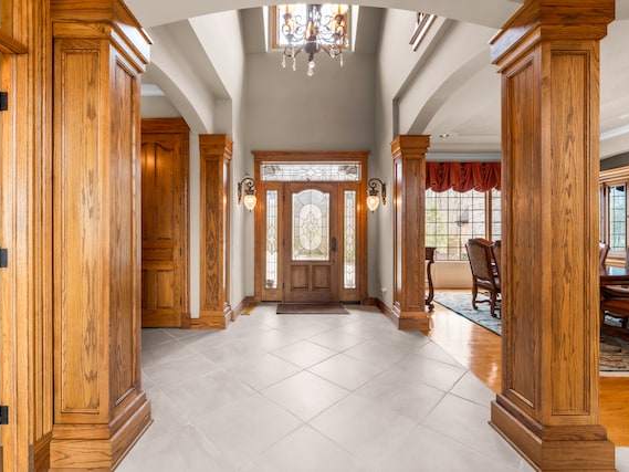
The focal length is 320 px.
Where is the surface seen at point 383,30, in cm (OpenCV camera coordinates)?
(109, -329, 521)

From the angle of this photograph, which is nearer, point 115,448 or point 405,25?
point 115,448

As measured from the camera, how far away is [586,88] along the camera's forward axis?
1.70 metres

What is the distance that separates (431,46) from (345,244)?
3295 millimetres

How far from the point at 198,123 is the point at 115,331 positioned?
2812mm

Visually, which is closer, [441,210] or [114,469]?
[114,469]

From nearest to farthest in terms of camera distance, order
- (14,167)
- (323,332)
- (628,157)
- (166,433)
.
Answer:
(14,167) → (166,433) → (323,332) → (628,157)

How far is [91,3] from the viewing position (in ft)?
5.33

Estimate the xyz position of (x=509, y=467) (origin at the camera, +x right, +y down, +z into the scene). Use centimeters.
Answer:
(99, 118, 169)

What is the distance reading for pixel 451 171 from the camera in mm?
7334

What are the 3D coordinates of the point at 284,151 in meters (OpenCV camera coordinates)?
(-0.52, -1.46, 5.58)

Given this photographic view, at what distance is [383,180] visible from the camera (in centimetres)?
511

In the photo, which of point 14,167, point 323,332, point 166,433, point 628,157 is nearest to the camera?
point 14,167

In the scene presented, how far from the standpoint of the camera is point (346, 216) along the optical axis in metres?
5.74

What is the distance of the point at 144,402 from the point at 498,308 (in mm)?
5234

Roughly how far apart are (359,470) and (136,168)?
6.94 ft

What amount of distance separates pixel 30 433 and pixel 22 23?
1985 millimetres

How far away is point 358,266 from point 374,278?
322 mm

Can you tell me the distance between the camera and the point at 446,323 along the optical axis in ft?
14.9

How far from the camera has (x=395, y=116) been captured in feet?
14.7

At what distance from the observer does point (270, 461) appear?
1694 millimetres

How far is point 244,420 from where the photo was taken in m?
2.05

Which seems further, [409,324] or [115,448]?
[409,324]
